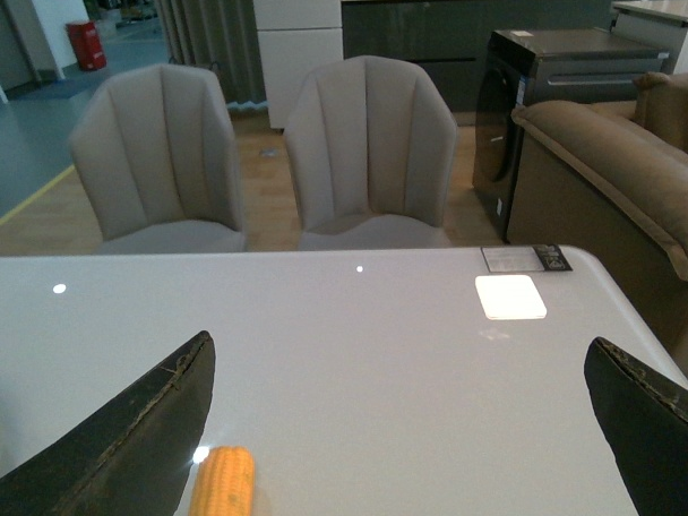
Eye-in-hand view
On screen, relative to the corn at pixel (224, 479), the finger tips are higher.
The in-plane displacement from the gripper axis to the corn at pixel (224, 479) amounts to 124mm left and 285mm down.
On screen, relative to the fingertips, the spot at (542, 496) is lower.
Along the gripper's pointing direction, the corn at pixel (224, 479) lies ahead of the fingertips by 152mm.
